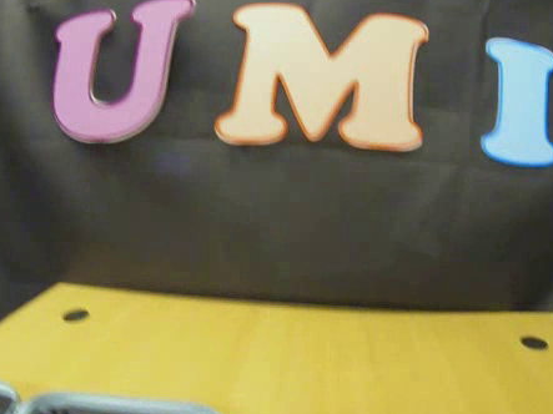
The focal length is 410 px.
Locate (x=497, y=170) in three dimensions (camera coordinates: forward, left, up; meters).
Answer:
(0.645, -0.392, 0.091)

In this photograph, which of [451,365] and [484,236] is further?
[484,236]

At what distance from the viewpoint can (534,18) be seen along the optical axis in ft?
1.950

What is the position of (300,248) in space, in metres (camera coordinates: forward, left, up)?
(0.700, -0.041, -0.083)

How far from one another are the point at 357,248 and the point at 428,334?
21.3cm

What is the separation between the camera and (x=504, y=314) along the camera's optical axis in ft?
2.089

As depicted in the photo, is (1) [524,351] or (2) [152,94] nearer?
(1) [524,351]

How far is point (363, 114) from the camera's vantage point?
0.653m

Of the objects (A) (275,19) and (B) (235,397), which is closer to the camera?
(B) (235,397)

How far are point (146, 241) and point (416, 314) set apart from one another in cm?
52.1

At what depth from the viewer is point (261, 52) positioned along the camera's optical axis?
64.4 cm

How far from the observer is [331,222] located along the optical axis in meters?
0.687

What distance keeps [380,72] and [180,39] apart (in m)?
0.356

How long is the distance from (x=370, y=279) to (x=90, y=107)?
645 millimetres

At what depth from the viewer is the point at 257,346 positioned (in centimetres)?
55.2

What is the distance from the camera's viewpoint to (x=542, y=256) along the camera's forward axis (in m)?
0.659

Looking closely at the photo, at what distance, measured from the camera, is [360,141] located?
2.175 feet

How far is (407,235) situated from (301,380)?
0.358 meters

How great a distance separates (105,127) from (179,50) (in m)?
0.198

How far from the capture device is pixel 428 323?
0.613 meters

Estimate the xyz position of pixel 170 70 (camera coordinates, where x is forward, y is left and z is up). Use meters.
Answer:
(0.658, 0.199, 0.276)
